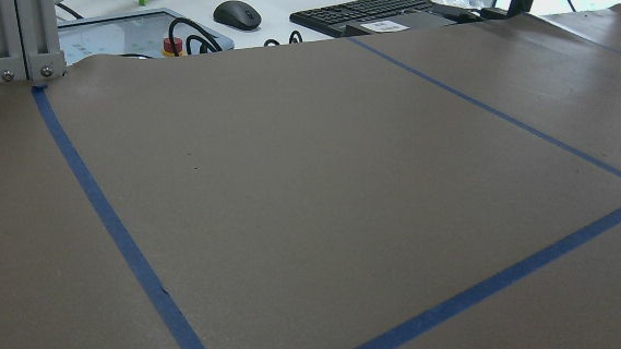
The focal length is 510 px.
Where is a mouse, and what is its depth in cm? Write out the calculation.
Position in the image: (236, 13)
Opposite edges: (216, 7), (260, 21)
Size in the image = √((260 - 216)² + (21 - 7)²) = 46 px
Physical size ≈ 9.1 cm
Distance from the camera = focal length · physical size / size in the image = 510 · 9.1 / 46 = 100.9 cm
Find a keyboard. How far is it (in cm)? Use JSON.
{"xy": [329, 19], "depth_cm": 103.9}
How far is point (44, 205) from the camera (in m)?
0.32
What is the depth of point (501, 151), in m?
0.45
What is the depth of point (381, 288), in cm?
28.7
